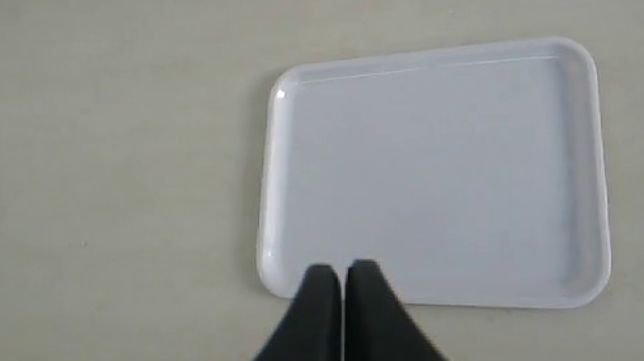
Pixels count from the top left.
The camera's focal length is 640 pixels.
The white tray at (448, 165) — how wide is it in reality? 10.4 in
